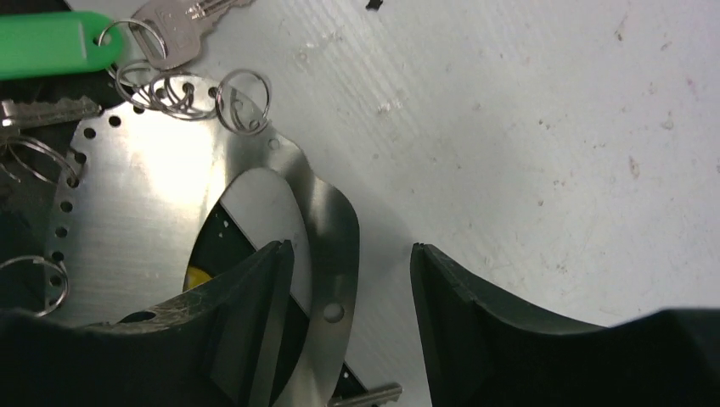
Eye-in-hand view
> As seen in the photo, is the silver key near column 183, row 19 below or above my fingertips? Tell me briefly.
In the photo, the silver key near column 183, row 19 is above the fingertips.
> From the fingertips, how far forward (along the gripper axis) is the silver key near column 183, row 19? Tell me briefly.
About 2.1 inches along the axis.
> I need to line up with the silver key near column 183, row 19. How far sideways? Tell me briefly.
Roughly 2.3 inches to the left.
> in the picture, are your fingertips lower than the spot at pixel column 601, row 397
No.
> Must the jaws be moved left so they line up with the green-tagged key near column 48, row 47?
yes
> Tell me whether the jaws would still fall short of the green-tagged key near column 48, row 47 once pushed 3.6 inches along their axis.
no
